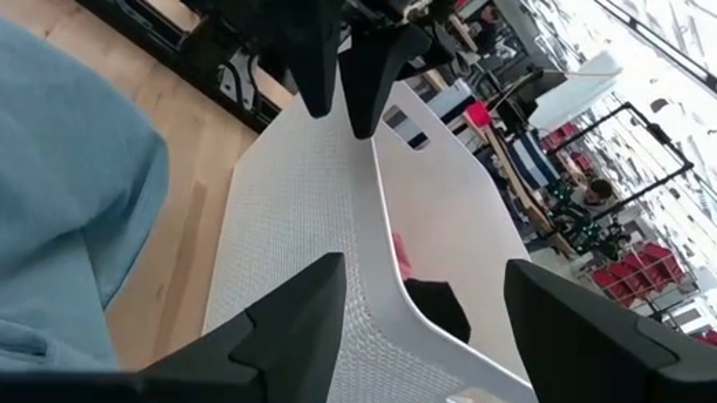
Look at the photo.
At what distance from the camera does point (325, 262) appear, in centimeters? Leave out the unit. 10.3
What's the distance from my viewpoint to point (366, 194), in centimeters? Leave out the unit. 28.9
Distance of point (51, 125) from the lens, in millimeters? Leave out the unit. 307
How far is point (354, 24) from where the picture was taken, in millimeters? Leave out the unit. 289
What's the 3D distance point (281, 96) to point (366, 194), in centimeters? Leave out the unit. 51.4
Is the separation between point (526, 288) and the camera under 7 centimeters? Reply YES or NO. NO.
